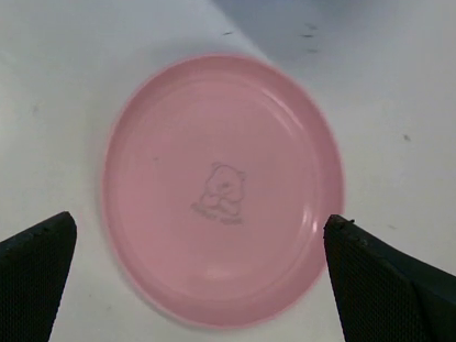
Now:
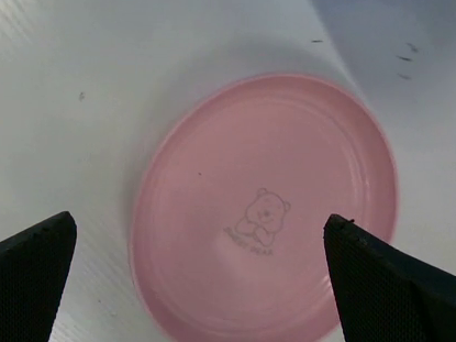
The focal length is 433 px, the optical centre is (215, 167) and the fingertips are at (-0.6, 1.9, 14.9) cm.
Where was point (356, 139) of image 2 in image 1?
[287, 106]
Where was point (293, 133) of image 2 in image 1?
[231, 110]
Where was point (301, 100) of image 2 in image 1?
[229, 80]
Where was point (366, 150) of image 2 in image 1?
[298, 114]
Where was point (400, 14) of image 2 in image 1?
[289, 0]
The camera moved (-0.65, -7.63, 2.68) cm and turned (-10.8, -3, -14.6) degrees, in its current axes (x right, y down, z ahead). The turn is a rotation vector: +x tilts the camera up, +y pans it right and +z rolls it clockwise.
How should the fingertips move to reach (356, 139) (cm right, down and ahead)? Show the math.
In image 1: (287, 106)
Lens distortion: small
With the camera's turn undone = (287, 106) rotated by (10.8, 3, 14.6) degrees = (338, 44)
Parallax in y = 44 - 139 = -95 px
Pixels from centre = 44 - 167 = -123 px
Depth = (focal length · move down - pixels from centre · move ahead) / parallax = (433 · (-7.63) - (-123) · 2.68) / (-95) = (-3303.79 - (-329.64)) / (-95) = -2974.15 / (-95) = 31.3 cm
Right of the camera = (x - centre x) · depth / focal length = (356 - 215) · 31.3 / 433 = 10.2 cm
Down from the camera = (y - centre y) · depth / focal length = (139 - 167) · 31.3 / 433 = -2.0 cm
From the fingertips = (right, down, depth) - fingertips = (10.2, -2.0, 31.3) - (-0.6, 1.9, 14.9) = (10.8, -3.9, 16.4) cm
Between the fingers? no
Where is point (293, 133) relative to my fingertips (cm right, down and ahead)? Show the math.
In image 1: (231, 110)
Lens distortion: small
With the camera's turn undone = (231, 110) rotated by (10.8, 3, 14.6) degrees = (280, 34)
Parallax in y = 34 - 133 = -99 px
Pixels from centre = 34 - 167 = -133 px
Depth = (focal length · move down - pixels from centre · move ahead) / parallax = (433 · (-7.63) - (-133) · 2.68) / (-99) = (-3303.79 - (-356.44)) / (-99) = -2947.35 / (-99) = 29.8 cm
Right of the camera = (x - centre x) · depth / focal length = (293 - 215) · 29.8 / 433 = 5.4 cm
Down from the camera = (y - centre y) · depth / focal length = (133 - 167) · 29.8 / 433 = -2.3 cm
From the fingertips = (right, down, depth) - fingertips = (5.4, -2.3, 29.8) - (-0.6, 1.9, 14.9) = (6.0, -4.2, 14.9) cm
Between the fingers? no
